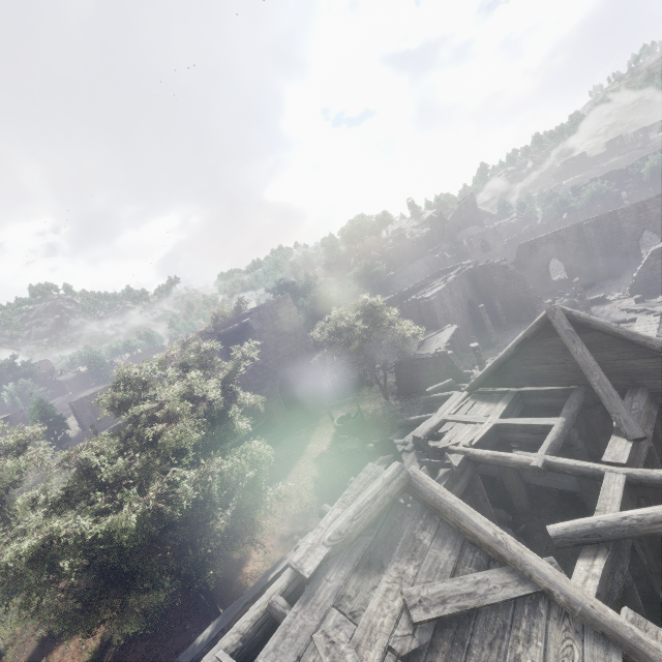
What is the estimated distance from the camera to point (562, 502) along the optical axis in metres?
12.6

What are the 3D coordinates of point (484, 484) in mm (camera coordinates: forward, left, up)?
(13602, -6312, -6312)

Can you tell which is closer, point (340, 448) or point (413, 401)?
point (340, 448)

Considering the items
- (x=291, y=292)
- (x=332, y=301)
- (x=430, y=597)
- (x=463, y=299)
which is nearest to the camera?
(x=430, y=597)

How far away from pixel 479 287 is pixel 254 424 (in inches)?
1104

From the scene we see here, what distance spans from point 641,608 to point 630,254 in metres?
40.5

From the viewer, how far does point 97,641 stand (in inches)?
477

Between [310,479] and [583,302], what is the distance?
27.8 meters

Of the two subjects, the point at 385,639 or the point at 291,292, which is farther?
the point at 291,292

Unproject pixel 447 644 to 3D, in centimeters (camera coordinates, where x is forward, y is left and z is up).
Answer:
(407, -143, -386)

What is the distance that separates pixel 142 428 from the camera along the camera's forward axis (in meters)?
12.6

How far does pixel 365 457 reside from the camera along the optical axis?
17406 millimetres

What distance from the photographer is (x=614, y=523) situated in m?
6.48

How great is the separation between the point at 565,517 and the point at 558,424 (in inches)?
172

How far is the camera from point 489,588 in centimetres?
456

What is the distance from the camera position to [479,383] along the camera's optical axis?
1474 cm

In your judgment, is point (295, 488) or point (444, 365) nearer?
point (295, 488)

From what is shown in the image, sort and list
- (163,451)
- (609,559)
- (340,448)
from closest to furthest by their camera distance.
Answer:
(609,559), (163,451), (340,448)

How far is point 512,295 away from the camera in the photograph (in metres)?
35.2

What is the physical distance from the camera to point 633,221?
33.9 m

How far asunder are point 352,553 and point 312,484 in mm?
12243

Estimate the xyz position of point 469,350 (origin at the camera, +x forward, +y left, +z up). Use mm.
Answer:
(33406, -13937, -1931)

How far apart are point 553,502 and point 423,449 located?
6.08 meters
